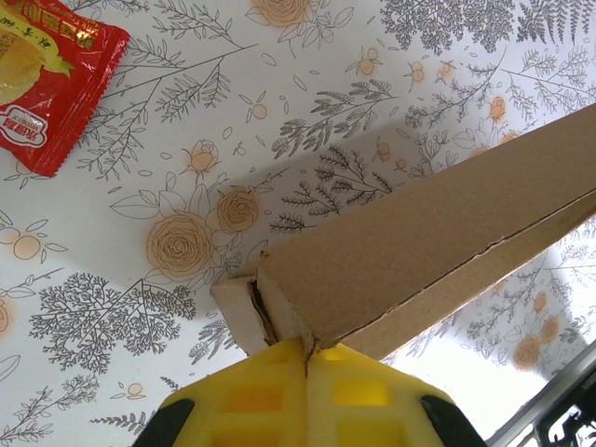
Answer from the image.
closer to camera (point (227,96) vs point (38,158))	point (38,158)
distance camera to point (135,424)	22.0 cm
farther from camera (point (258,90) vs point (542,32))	point (542,32)
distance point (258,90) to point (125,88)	7.8 cm
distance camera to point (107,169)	20.1 cm
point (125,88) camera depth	20.1 cm
